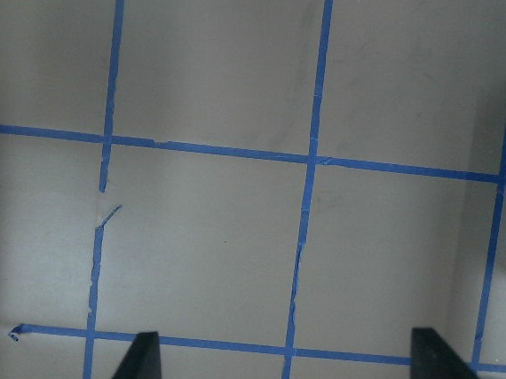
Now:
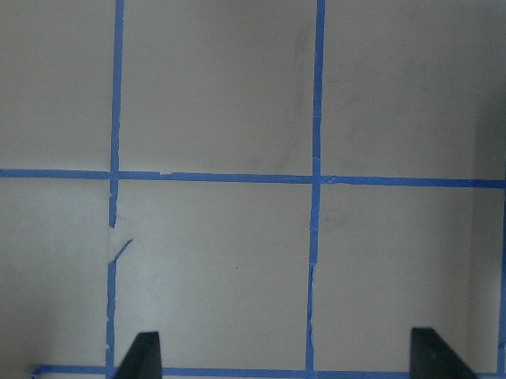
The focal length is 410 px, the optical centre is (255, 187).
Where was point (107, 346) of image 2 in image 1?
[90, 310]
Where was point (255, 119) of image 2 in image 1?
[255, 93]
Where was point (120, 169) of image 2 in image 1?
[113, 133]
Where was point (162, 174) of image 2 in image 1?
[156, 142]
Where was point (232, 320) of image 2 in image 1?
[216, 294]
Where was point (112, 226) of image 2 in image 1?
[101, 191]
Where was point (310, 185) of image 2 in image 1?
[305, 165]
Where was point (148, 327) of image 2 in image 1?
[132, 294]
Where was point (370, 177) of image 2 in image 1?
[366, 162]
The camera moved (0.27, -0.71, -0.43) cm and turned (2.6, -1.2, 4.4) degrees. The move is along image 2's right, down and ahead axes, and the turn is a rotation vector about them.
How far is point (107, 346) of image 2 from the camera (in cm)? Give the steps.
Same point in image 1: (90, 310)
Lens distortion: small
Corrected for the turn = (90, 310) rotated by (-2.6, 1.2, -4.4) degrees = (108, 342)
Parallax in y = 342 − 346 = -4 px, too small to triangulate
Estimated depth ≈ 50.4 cm
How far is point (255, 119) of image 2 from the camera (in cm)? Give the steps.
Same point in image 1: (255, 93)
Lens distortion: small
Corrected for the turn = (255, 93) rotated by (-2.6, 1.2, -4.4) degrees = (257, 112)
Parallax in y = 112 − 119 = -7 px, too small to triangulate
Estimated depth ≈ 50.1 cm
